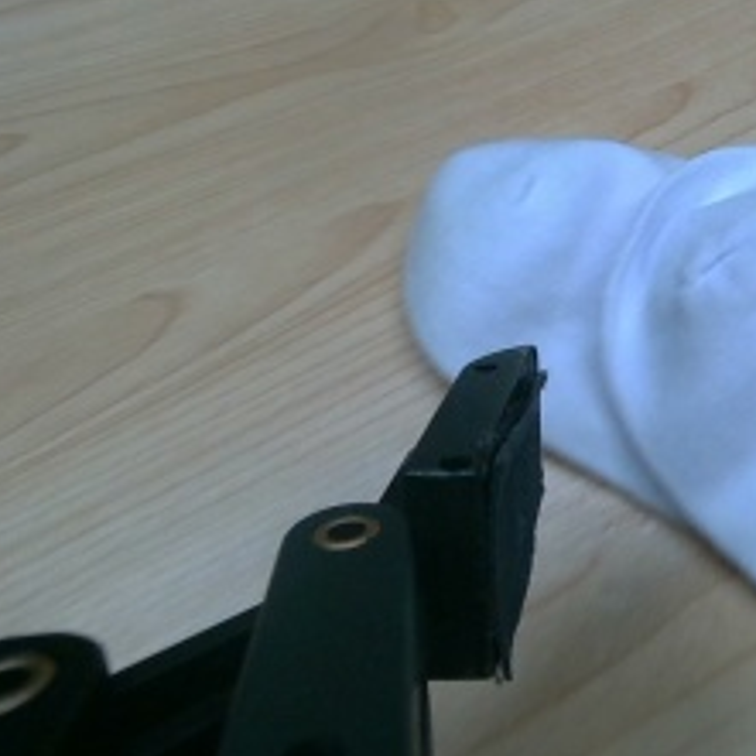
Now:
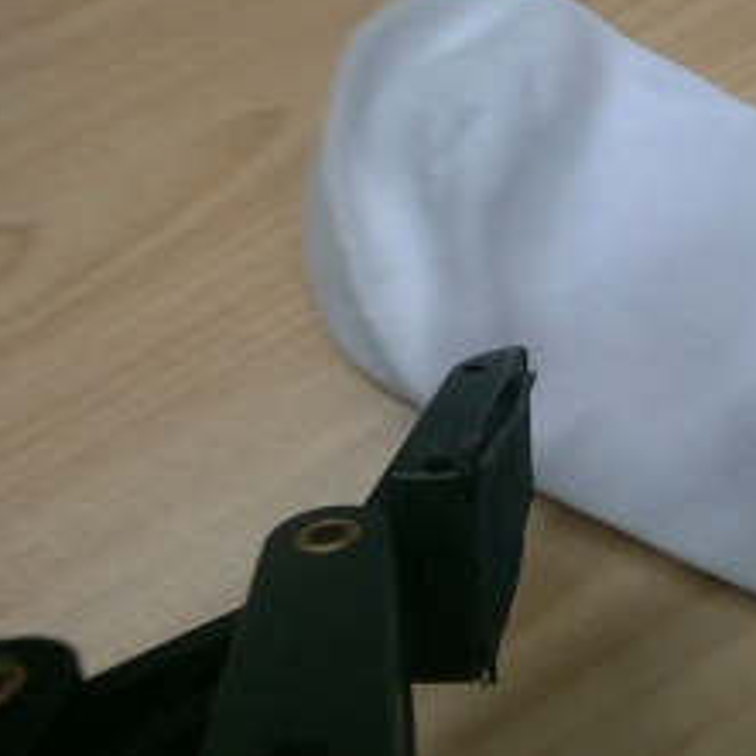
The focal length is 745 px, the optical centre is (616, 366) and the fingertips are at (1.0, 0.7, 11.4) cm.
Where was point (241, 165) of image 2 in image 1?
[359, 251]
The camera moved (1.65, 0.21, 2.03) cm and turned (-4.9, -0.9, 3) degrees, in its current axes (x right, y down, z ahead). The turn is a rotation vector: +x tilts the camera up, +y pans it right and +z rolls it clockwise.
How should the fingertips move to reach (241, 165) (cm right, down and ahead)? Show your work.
In image 1: (359, 251)
Lens distortion: small
Corrected for the turn = (359, 251) rotated by (4.9, 0.9, -3) degrees = (361, 199)
Disparity in x = 361 - 241 = 120 px
Pixels from centre = 361 - 616 = -255 px
Depth = (focal length * move right - pixels from centre * move ahead) / disparity = (745 * 1.65 - (-255) * 2.03) / 120 = (1229.25 - (-517.65)) / 120 = 1746.9 / 120 = 14.6 cm
Right of the camera = (x - centre x) * depth / focal length = (241 - 616) * 14.6 / 745 = -7.3 cm
Down from the camera = (y - centre y) * depth / focal length = (165 - 366) * 14.6 / 745 = -3.9 cm
Offset = (right, down, depth) - fingertips = (-7.3, -3.9, 14.6) - (1.0, 0.7, 11.4) = (-8.3, -4.6, 3.2) cm
Between the fingers? no
